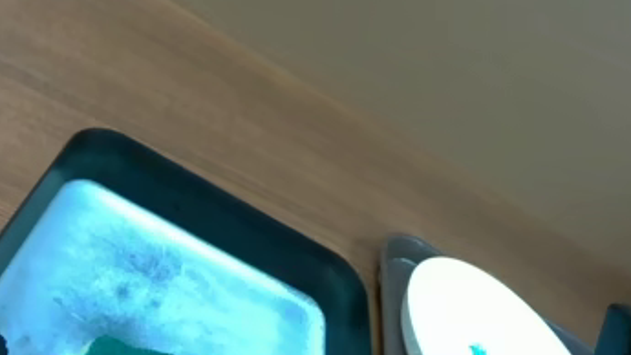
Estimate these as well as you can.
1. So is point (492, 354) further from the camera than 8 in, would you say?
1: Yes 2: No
1
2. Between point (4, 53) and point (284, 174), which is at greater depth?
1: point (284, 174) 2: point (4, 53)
1
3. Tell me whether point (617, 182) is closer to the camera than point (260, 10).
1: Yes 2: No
2
